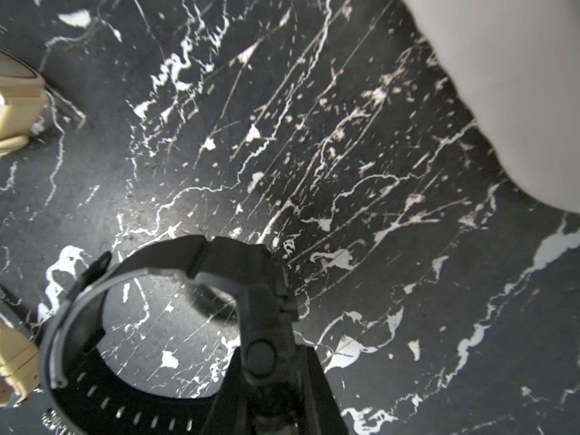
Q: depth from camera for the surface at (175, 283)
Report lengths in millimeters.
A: 129 mm.
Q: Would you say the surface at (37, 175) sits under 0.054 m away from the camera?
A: No.
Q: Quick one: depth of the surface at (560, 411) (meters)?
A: 0.13 m.
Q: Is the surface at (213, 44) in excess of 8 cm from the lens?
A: Yes.
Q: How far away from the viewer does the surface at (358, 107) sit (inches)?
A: 4 in.
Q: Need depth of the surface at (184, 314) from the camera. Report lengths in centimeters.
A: 13 cm.
